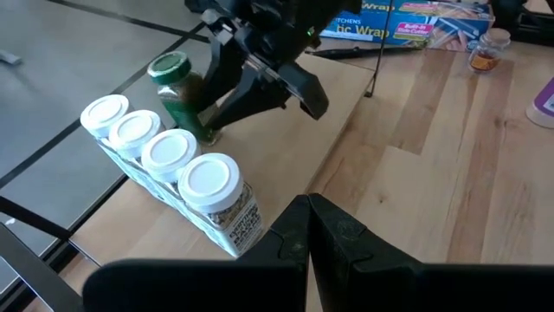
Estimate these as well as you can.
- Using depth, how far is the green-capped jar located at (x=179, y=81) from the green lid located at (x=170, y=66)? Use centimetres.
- approximately 1.7 centimetres
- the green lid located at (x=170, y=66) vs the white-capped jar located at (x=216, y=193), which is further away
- the green lid
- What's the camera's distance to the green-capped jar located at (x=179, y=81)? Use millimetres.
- approximately 284 millimetres
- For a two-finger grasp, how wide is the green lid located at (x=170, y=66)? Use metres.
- approximately 0.041 metres
